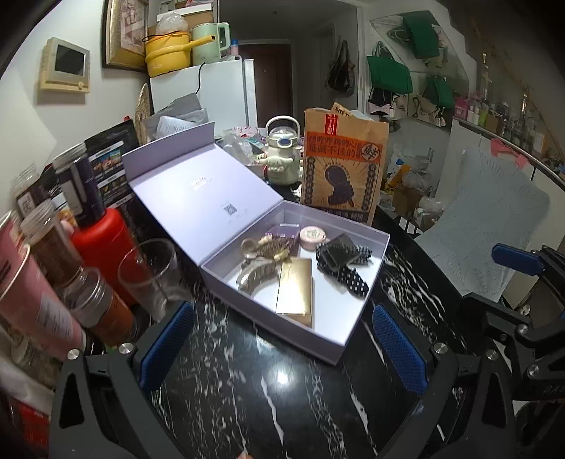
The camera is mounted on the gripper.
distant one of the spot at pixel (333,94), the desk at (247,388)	The spot at pixel (333,94)
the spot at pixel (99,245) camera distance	22.2 centimeters
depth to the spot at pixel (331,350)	21.5 centimeters
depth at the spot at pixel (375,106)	152.4 centimeters
